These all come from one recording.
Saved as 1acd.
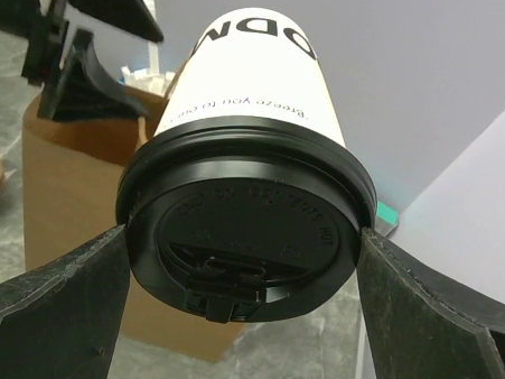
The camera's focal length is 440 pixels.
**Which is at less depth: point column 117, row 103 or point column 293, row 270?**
Point column 293, row 270, it seems.

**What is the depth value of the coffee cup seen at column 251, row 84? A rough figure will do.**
15 cm, roughly.

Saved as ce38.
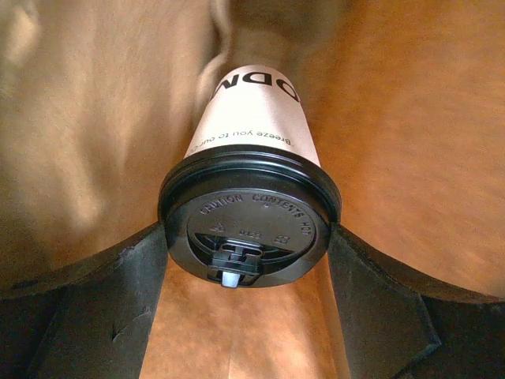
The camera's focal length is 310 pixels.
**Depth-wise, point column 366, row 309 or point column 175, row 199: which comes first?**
Should be point column 366, row 309.

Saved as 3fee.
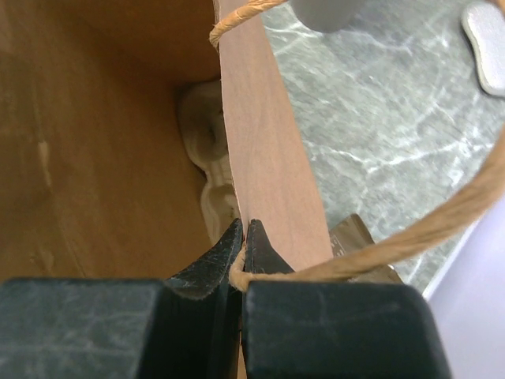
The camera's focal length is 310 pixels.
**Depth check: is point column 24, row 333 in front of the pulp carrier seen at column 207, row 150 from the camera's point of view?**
yes

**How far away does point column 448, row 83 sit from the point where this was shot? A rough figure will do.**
Maybe 48 cm.

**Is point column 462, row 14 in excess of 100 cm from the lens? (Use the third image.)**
no

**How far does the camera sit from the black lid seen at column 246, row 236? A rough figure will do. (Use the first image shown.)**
Roughly 14 cm from the viewpoint.

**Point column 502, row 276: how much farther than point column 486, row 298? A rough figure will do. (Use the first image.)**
About 43 cm further away.

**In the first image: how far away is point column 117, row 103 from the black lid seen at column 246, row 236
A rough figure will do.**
Roughly 23 cm in a straight line.

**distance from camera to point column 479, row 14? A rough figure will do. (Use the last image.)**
It's roughly 48 cm from the lens.

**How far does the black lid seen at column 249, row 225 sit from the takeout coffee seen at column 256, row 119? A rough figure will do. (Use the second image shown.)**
Looks like 5 cm.

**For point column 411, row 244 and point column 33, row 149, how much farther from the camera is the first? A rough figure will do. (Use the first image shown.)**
39 cm farther.

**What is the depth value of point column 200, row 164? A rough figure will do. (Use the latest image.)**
Point column 200, row 164 sits about 39 cm away.

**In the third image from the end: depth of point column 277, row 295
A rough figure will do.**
Roughly 16 cm from the viewpoint.

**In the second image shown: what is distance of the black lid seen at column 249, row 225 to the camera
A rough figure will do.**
Its depth is about 13 cm.

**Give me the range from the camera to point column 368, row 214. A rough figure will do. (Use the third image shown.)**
Estimated at 45 cm.

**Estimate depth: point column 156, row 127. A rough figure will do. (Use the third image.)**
29 cm from the camera.

